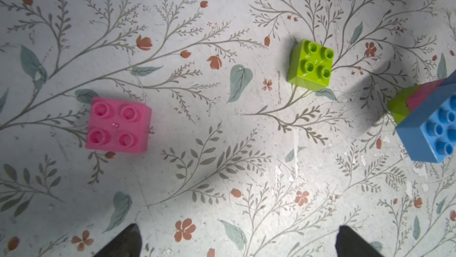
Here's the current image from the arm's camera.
The pink brick at pixel (118,124), relative to the gripper: left side or right side? Answer in a sentence. To reach the pink brick at pixel (118,124), the hand has to go left.
Before approaching the green brick at pixel (311,64), how far must I move horizontally and vertically to be lined up (mm)? Answer in a sentence. Lining the jaws up with the green brick at pixel (311,64) requires a translation of 55mm right and 62mm up.
How far ahead of your fingertips is the green brick at pixel (311,64), counting only the way the gripper faces (mm)? Answer in a sentence. To be level with the green brick at pixel (311,64), the gripper must still advance 101mm.
Looking down the gripper's axis, how far ahead of the tips is the pink brick at pixel (118,124) (mm)? Answer in a sentence. The fingertips would come level with the pink brick at pixel (118,124) after a forward move of 49mm.
